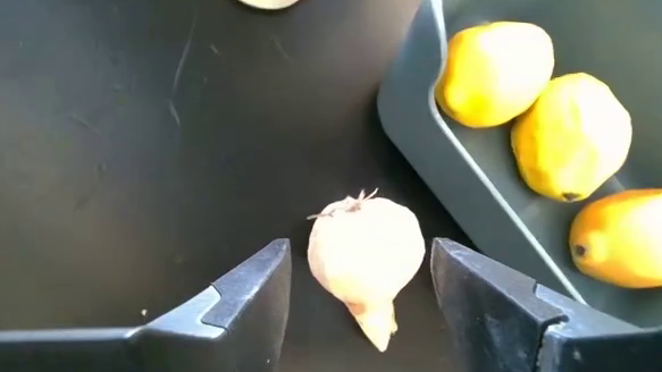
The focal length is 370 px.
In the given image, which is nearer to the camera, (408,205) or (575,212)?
(408,205)

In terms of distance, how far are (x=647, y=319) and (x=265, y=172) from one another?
20.0cm

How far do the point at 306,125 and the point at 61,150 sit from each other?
0.101 meters

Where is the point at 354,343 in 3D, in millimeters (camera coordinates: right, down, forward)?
(11, 69, 160)

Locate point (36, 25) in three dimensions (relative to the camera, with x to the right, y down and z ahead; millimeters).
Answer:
(-121, -66, 152)

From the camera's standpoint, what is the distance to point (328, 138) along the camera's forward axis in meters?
0.181

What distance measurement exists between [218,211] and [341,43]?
10.9cm

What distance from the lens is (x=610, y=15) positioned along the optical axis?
0.619ft

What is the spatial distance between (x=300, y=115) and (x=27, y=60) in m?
0.113

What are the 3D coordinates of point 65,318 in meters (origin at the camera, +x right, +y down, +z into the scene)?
(-0.096, 0.048, 0.131)

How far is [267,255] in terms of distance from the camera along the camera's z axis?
0.294 feet

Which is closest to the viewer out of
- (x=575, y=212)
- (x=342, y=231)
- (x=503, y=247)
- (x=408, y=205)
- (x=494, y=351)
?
(x=494, y=351)

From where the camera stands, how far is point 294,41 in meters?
0.188

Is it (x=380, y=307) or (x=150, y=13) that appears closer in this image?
(x=380, y=307)

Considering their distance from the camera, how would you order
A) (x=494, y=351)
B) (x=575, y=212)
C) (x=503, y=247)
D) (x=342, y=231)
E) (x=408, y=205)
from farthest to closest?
(x=575, y=212), (x=408, y=205), (x=503, y=247), (x=342, y=231), (x=494, y=351)

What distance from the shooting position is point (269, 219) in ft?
0.532

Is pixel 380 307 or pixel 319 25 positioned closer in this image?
pixel 380 307

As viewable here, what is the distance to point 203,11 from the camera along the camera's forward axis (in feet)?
0.580

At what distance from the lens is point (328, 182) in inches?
6.89

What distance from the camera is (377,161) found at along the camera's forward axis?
18.6 centimetres

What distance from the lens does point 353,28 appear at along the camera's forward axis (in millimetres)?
199

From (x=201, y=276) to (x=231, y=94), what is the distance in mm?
82

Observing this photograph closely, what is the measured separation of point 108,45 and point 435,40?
0.448 ft
